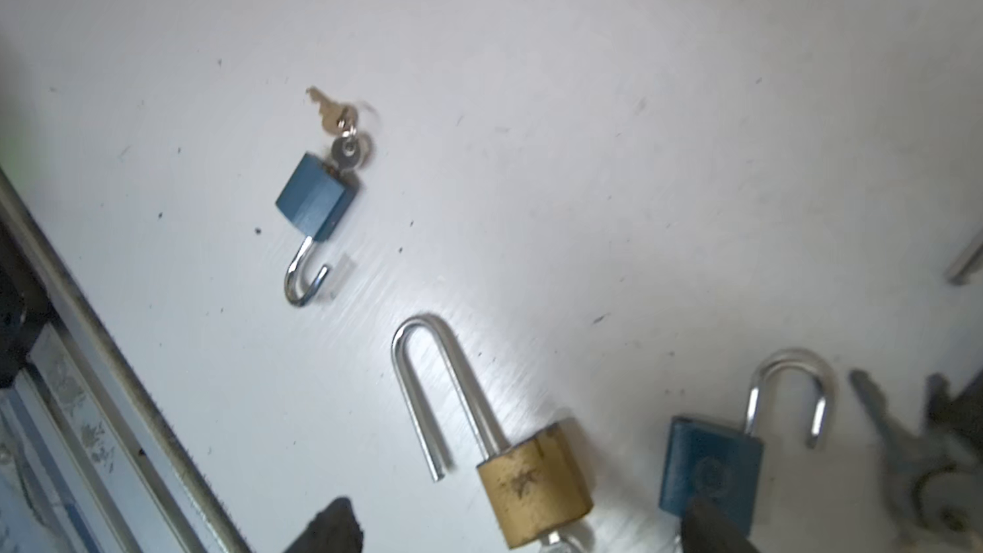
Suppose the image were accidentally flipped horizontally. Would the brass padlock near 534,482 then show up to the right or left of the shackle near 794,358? right
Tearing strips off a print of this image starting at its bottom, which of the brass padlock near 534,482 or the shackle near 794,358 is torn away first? the brass padlock
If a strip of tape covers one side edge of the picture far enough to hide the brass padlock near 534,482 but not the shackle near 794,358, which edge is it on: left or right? left
